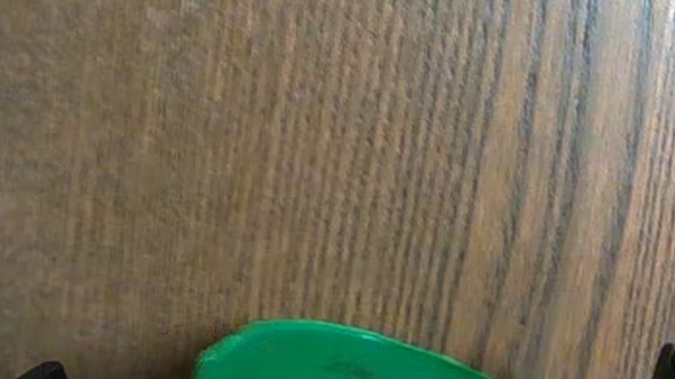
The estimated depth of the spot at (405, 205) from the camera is 12.3 centimeters.
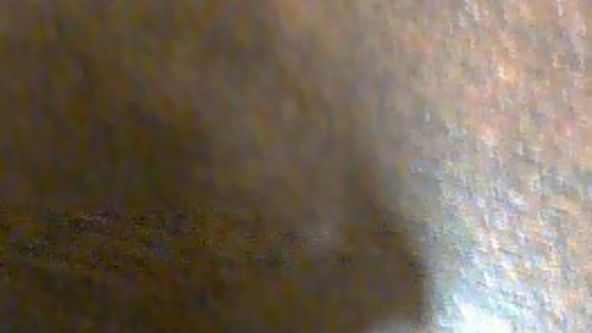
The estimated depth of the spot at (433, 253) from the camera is 10.7 centimeters.
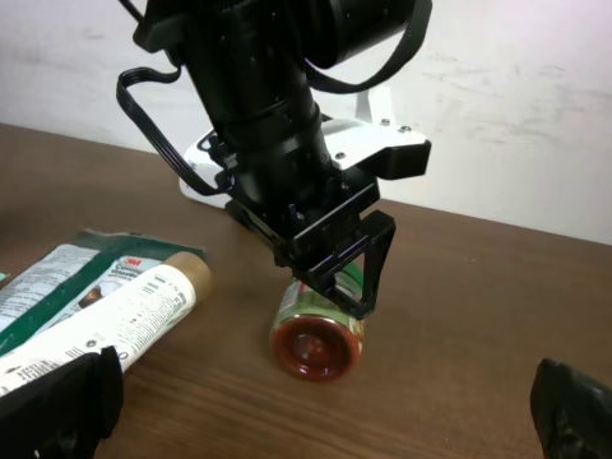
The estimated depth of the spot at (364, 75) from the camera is 56.0 centimeters.
